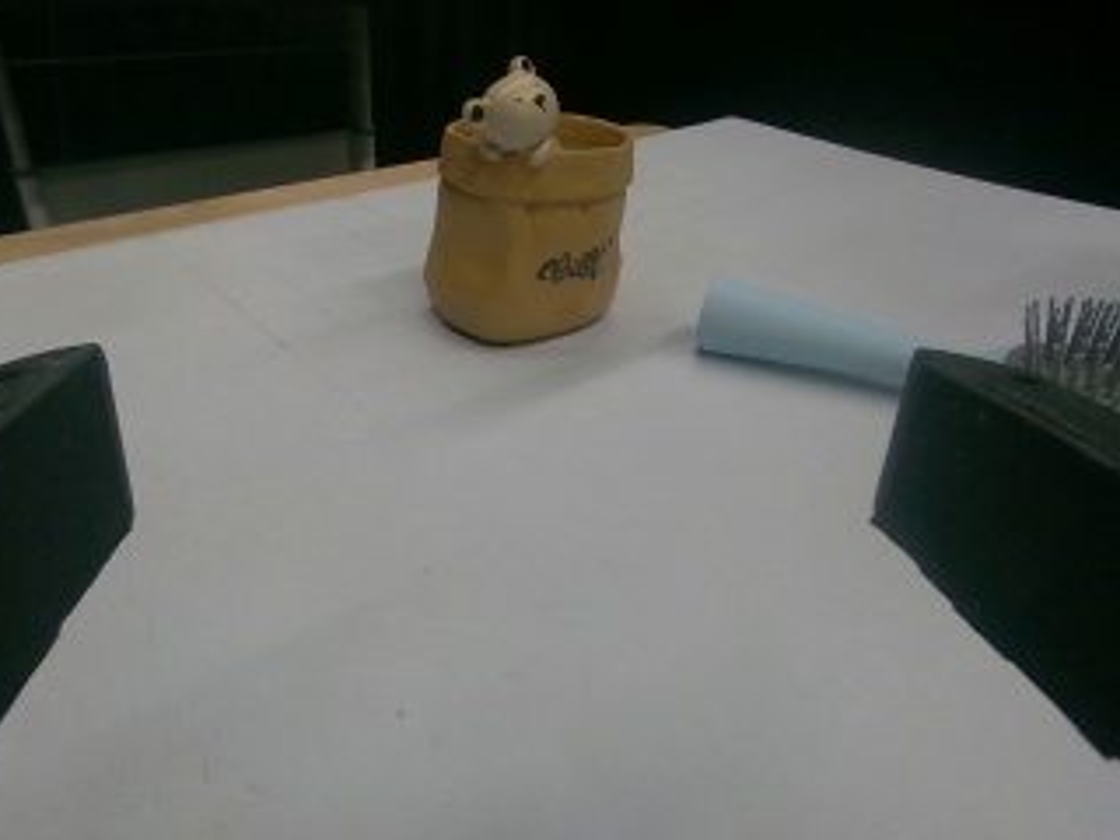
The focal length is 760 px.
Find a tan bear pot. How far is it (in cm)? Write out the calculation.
Position in the image: (523, 243)
Edges: (438, 216), (619, 239)
Apparent span = √((619 - 438)² + (239 - 216)²) = 182 px
True span ≈ 7.4 cm
Distance = focal length · true span / apparent span = 760 · 7.4 / 182 = 30.9 cm
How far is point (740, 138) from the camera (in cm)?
62.3
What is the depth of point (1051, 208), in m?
0.489
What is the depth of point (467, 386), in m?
0.288
